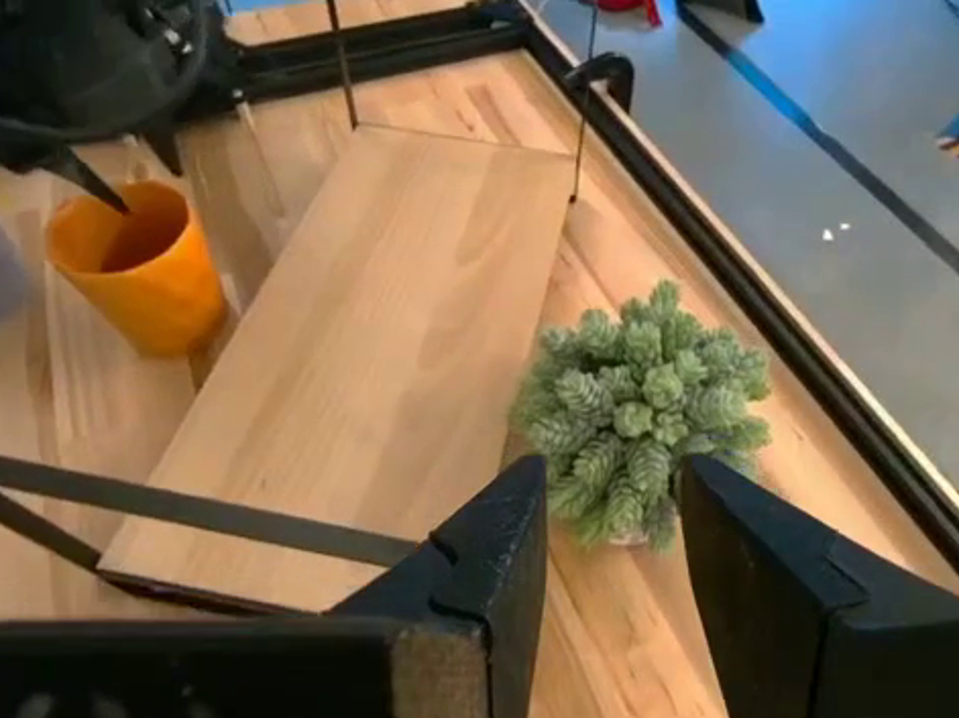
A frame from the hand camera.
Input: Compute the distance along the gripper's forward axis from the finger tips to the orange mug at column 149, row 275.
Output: 306 mm from the fingertips.
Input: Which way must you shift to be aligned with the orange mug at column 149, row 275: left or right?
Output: I'd say left.
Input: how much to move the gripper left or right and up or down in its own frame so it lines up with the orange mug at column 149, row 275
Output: Move 266 mm to the left and 35 mm down.
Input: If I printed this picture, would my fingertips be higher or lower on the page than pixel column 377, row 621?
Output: In the picture, the fingertips appear higher than pixel column 377, row 621.
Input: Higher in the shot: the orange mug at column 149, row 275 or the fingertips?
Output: The orange mug at column 149, row 275 is higher in the shot.
